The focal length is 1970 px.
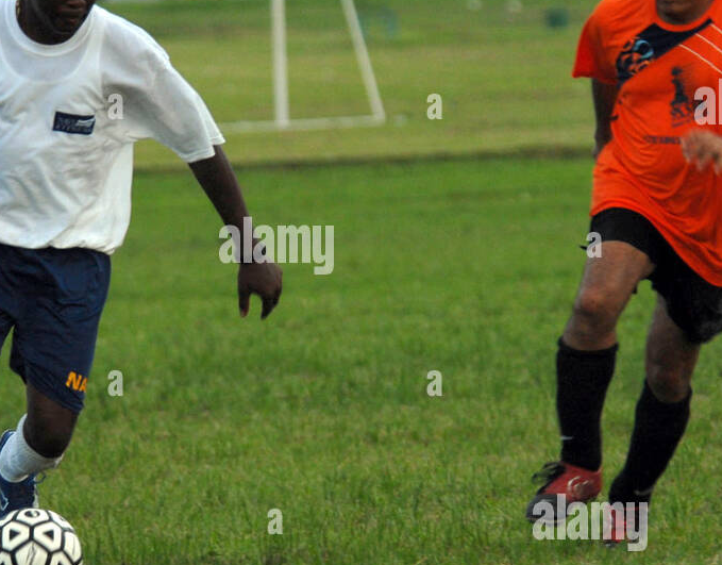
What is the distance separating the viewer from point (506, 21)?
60.1m

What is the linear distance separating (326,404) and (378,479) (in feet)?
6.48

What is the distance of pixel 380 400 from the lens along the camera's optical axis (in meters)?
9.45

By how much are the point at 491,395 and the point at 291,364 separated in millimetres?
1415

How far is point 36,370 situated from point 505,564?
1.55m

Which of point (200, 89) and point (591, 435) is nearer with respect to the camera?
point (591, 435)

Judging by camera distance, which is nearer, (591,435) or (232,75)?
(591,435)

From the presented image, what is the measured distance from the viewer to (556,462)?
6856mm

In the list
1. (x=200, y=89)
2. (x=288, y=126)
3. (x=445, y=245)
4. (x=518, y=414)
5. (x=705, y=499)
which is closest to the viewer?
(x=705, y=499)

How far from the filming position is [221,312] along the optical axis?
12.8 m

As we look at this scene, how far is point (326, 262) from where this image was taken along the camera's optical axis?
1507 centimetres

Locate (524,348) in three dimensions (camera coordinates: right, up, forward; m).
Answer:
(0.88, -0.36, 10.65)

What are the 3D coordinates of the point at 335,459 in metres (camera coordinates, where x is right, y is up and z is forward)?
(-0.10, -0.72, 8.03)

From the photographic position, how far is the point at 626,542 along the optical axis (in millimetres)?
6283

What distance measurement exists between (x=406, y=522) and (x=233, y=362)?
4014 mm

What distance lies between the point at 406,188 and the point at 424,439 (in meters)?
12.9

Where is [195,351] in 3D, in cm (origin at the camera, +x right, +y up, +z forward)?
(-92, -38, 1084)

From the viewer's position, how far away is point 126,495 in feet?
24.3

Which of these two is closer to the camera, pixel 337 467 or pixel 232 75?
pixel 337 467

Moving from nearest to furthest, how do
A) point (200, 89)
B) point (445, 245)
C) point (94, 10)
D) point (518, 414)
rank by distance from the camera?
1. point (94, 10)
2. point (518, 414)
3. point (445, 245)
4. point (200, 89)

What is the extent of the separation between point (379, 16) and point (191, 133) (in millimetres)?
58906

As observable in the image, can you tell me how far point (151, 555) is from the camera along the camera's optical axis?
6.23m

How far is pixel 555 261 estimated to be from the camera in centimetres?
1474
